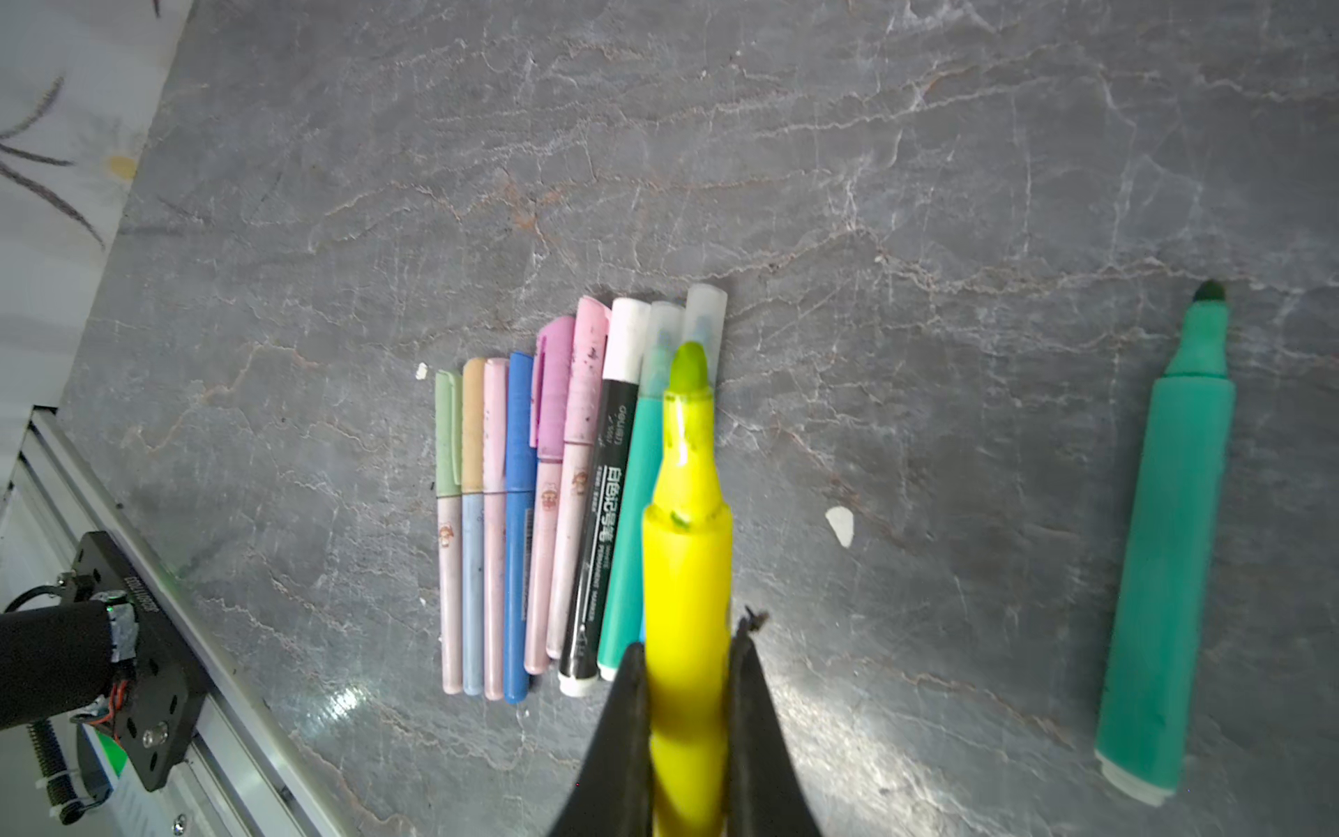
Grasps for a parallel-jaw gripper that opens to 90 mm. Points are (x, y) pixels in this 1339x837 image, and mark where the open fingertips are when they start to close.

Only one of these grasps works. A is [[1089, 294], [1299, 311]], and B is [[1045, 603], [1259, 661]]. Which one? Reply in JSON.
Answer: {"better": "B", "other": "off_balance"}

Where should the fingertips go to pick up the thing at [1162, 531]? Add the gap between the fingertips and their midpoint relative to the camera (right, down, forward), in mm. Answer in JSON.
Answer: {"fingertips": [[1075, 507], [1257, 550]], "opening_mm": 37, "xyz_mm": [125, 31, 125]}

